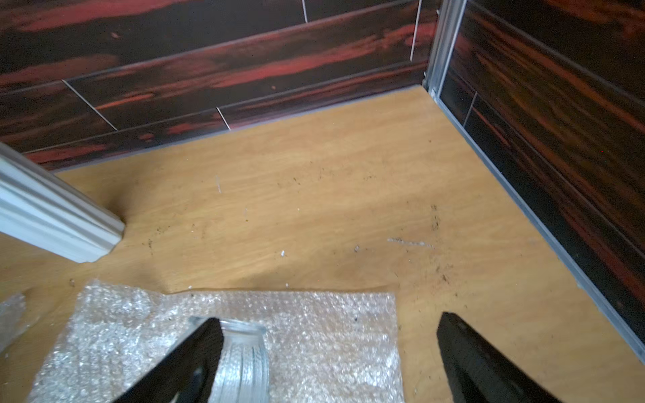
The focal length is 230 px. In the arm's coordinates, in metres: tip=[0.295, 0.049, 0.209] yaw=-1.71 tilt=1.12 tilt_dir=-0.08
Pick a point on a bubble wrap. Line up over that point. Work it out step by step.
Bubble wrap: at (330, 339)
Going straight down, the gripper lands at: (347, 364)
Offset right in the image ~ -0.018 m
Offset up in the image ~ 0.024 m
Image right, in the arm's axes = (cos(yaw), sin(yaw)) = (cos(-1.71), sin(-1.71)) = (-0.139, -0.990)
Image up, in the arm's axes = (-sin(yaw), cos(yaw)) = (0.990, -0.139)
Move = offset right * image right + offset up * image up = -0.018 * (-0.139, -0.990) + 0.024 * (0.990, -0.139) = (0.026, 0.014) m
New position = tip + move = (0.295, 0.049) + (0.026, 0.014) = (0.321, 0.063) m
Length of the move = sqrt(0.026**2 + 0.014**2) = 0.030 m
Lined up to begin with (within 0.02 m)? 0.030 >= 0.02, so no
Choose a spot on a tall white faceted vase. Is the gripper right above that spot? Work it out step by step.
Tall white faceted vase: at (88, 234)
Going straight down, the gripper lands at: (347, 364)
Offset right in the image ~ -0.383 m
Offset up in the image ~ 0.150 m
Image right, in the arm's axes = (cos(yaw), sin(yaw)) = (cos(-1.71), sin(-1.71)) = (-0.139, -0.990)
Image up, in the arm's axes = (-sin(yaw), cos(yaw)) = (0.990, -0.139)
Move = offset right * image right + offset up * image up = -0.383 * (-0.139, -0.990) + 0.150 * (0.990, -0.139) = (0.202, 0.358) m
New position = tip + move = (0.295, 0.049) + (0.202, 0.358) = (0.497, 0.407) m
Length of the move = sqrt(0.202**2 + 0.358**2) = 0.411 m
Lined up (within 0.02 m)? 0.411 >= 0.02, so no
